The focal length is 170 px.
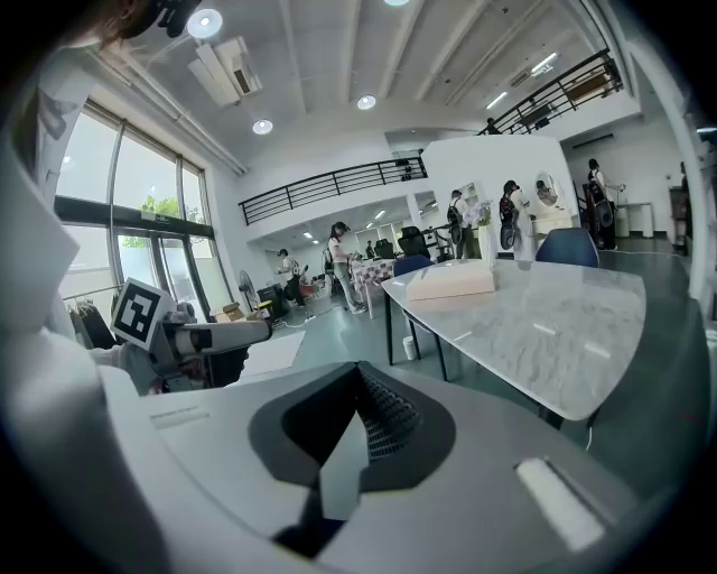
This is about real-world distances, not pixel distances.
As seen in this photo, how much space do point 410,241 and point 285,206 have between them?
414.4 cm

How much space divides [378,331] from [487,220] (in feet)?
5.471

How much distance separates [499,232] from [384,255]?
2770 mm

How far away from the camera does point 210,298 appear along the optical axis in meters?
2.910

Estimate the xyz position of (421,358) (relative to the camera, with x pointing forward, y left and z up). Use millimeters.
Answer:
(1291, -516, -644)

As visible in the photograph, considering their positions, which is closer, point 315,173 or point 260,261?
point 315,173

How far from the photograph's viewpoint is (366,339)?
1.920 metres

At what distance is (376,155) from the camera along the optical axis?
15.732 ft

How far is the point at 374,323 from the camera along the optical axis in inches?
90.22

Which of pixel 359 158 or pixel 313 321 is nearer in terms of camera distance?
pixel 313 321

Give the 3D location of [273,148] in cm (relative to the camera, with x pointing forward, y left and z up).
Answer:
(430.1, 276.4, 426.2)

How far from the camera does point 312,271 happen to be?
274.02 inches

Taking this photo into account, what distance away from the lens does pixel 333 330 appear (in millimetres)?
2462

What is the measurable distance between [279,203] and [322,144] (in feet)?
7.737

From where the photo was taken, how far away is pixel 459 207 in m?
3.182

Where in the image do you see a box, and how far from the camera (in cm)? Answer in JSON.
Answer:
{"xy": [450, 281], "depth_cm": 57.0}

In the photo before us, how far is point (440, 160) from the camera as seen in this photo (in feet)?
13.156

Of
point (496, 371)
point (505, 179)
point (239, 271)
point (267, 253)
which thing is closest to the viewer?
point (496, 371)
